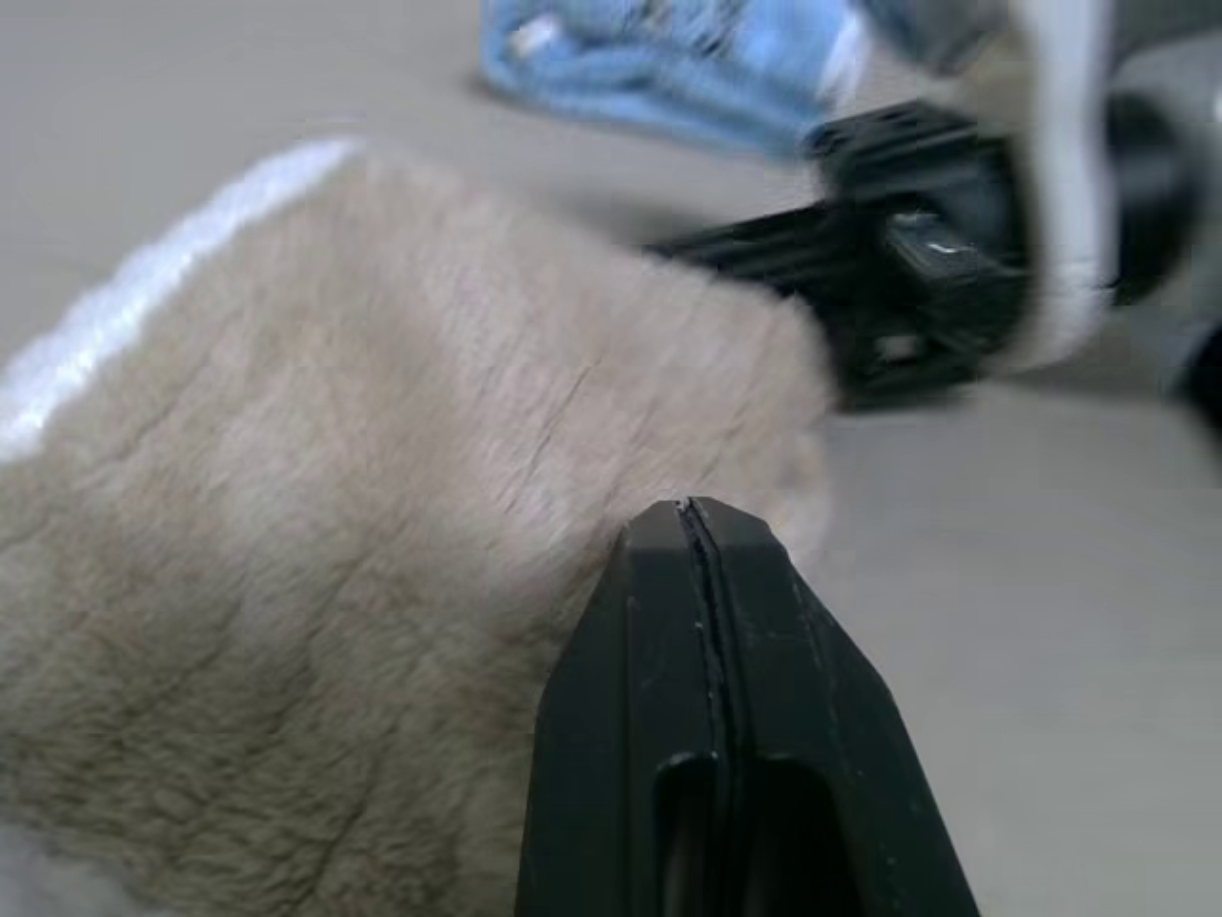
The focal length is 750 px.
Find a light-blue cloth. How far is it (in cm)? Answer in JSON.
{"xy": [650, 65], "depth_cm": 30.1}
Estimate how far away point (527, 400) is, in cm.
11.4
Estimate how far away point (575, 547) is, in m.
0.101
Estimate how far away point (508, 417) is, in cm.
11.1
